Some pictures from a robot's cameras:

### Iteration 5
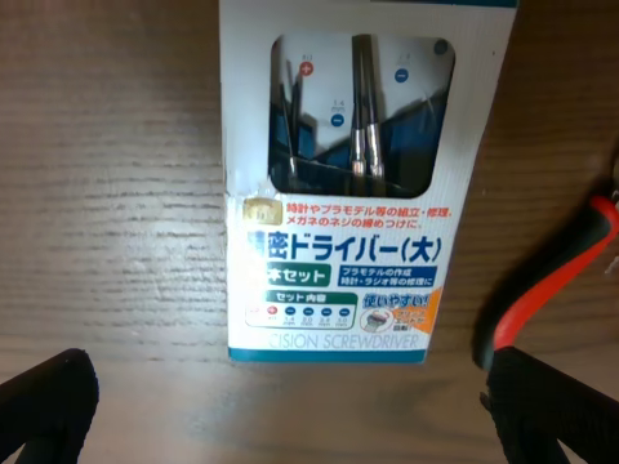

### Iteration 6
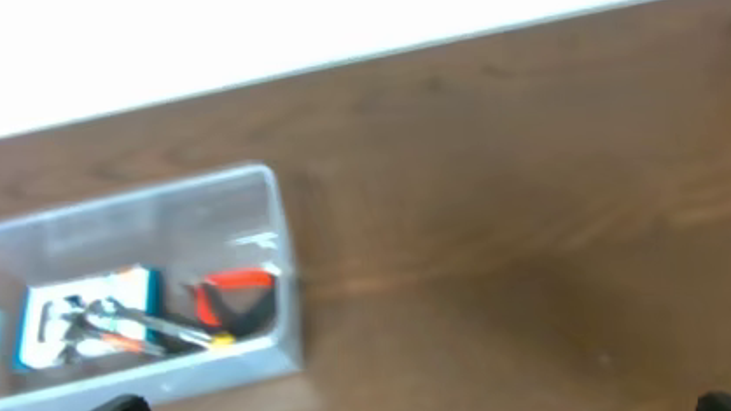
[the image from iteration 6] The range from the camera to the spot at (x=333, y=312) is 21.8 inches.
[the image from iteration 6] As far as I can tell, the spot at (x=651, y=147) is 23.5 inches from the camera.
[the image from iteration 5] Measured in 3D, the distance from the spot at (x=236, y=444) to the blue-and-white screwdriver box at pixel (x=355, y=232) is 5.6 inches.
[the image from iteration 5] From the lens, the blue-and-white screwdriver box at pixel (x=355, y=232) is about 5.2 inches away.
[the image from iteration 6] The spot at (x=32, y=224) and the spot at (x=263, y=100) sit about 11.9 inches from each other.
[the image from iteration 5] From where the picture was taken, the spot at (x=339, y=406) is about 8.0 inches away.
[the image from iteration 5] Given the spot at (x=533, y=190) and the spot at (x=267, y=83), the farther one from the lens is the spot at (x=533, y=190).
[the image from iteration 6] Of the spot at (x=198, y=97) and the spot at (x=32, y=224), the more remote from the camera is the spot at (x=198, y=97).
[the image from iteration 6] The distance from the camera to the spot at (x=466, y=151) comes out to 25.2 inches.
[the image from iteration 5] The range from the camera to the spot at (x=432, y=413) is 8.2 inches.
